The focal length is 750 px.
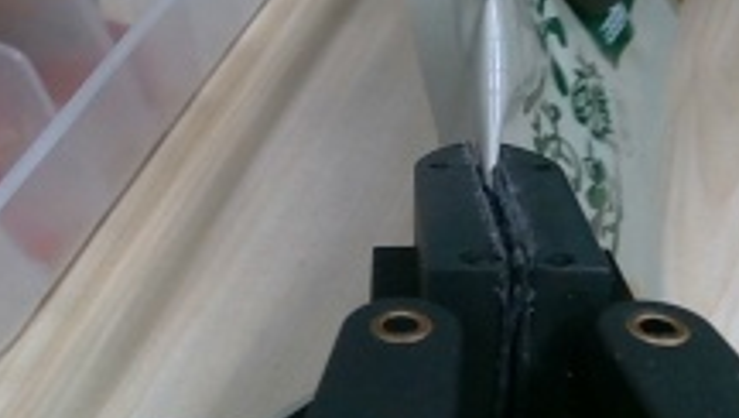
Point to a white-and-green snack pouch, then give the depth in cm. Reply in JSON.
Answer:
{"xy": [497, 8], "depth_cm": 11.0}

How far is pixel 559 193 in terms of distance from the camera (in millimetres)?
95

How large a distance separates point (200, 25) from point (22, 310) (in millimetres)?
88

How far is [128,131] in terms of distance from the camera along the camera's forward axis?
0.196m

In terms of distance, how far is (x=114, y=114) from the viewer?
18.6 cm

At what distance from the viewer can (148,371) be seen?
188 mm

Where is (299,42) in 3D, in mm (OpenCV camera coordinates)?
(-23, -56, 247)

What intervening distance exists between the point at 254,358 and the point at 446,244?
11.6cm

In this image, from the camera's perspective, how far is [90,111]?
0.569 ft

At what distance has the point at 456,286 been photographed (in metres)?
0.081

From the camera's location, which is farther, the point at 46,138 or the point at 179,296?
the point at 179,296

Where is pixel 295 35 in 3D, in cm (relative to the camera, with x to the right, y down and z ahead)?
(-2.5, -5.8, 24.9)

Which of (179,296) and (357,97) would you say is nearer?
(179,296)

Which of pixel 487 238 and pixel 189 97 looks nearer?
pixel 487 238

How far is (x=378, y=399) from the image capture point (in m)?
0.064

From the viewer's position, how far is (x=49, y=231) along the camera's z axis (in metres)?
0.179

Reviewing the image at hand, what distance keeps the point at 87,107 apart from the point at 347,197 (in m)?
0.075

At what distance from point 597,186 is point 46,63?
0.459 feet
